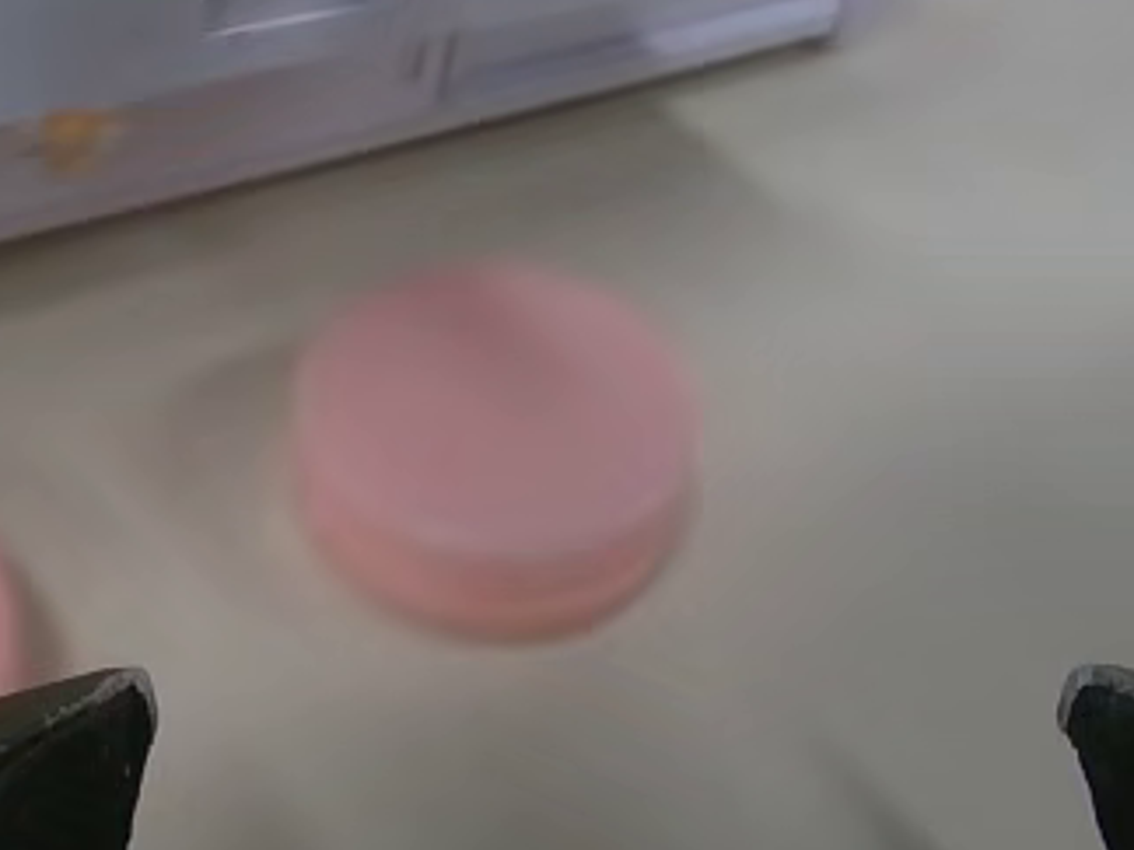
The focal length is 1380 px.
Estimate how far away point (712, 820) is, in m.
0.16
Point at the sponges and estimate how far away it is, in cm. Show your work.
Location: (491, 438)
Endpoints: (293, 428), (692, 475)
Size in pixels = √((692 - 293)² + (475 - 428)²) = 402 px
Real size ≈ 5.3 cm
Distance from the camera = focal length × real size / size in pixels = 1380 × 5.3 / 402 = 18.2 cm
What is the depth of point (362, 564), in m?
0.18
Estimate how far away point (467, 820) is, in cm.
15.7
